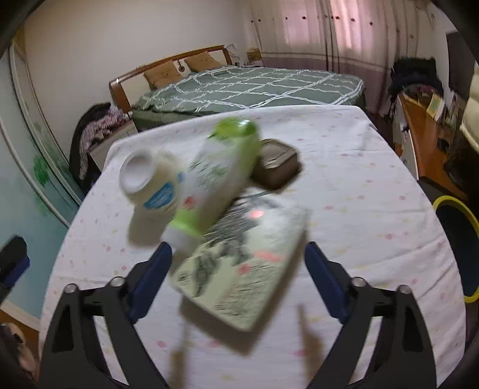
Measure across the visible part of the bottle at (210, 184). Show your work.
Physical size ~ 5.2 cm
Edges: (187, 169), (232, 200)
Size in the image = sqrt((232 - 187)**2 + (200 - 169)**2) = 55 px
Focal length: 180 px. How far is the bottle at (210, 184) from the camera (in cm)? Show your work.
Distance from the camera = focal length * physical size / size in the image = 180 * 5.2 / 55 = 17.0 cm
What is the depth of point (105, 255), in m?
0.189
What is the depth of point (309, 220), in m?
0.183
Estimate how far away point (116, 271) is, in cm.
17.1
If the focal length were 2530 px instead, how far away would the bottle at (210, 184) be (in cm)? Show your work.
Distance from the camera = focal length * physical size / size in the image = 2530 * 5.2 / 55 = 239.2 cm
